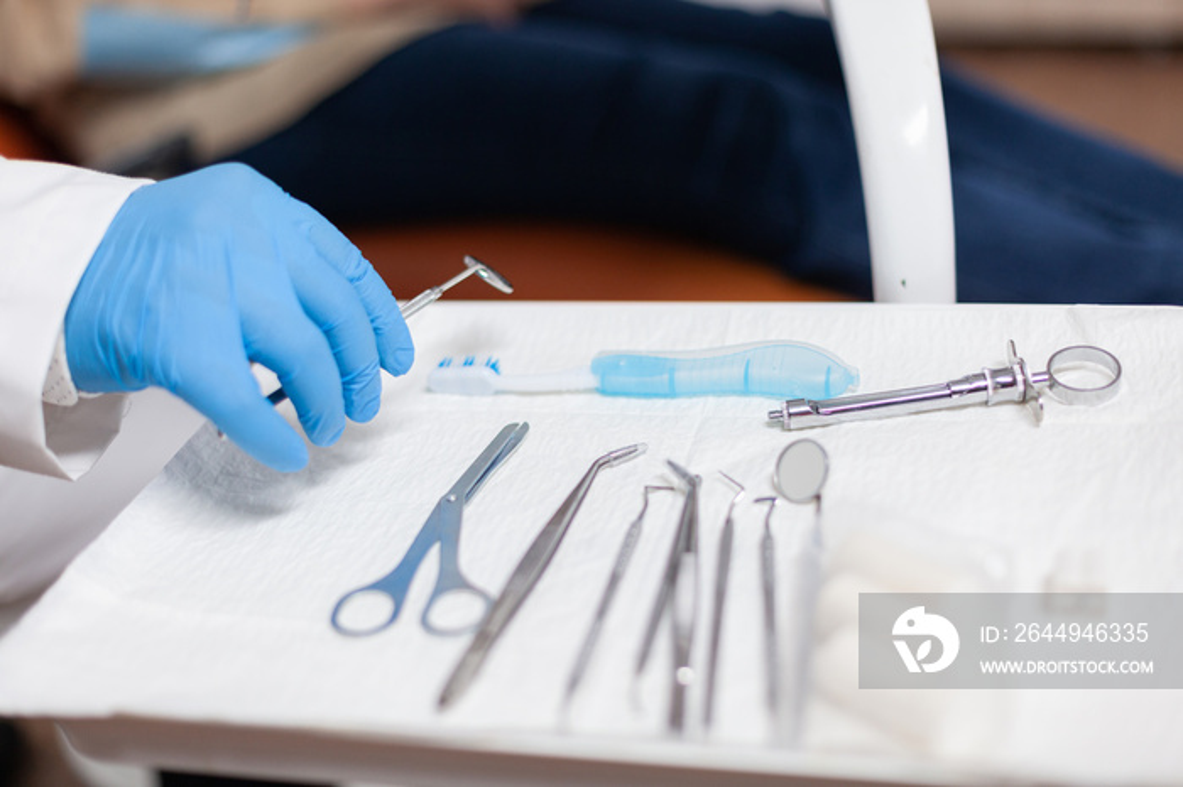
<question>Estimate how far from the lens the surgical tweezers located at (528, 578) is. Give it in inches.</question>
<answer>20.5in.</answer>
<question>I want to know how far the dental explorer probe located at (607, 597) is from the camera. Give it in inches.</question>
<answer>20.1in.</answer>
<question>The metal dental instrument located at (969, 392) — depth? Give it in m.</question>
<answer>0.577m.</answer>
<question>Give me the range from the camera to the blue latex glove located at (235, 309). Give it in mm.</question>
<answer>574mm.</answer>
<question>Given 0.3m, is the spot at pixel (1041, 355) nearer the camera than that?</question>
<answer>No.</answer>
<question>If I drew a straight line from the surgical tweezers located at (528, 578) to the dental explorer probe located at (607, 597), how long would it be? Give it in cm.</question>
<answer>2.9cm.</answer>
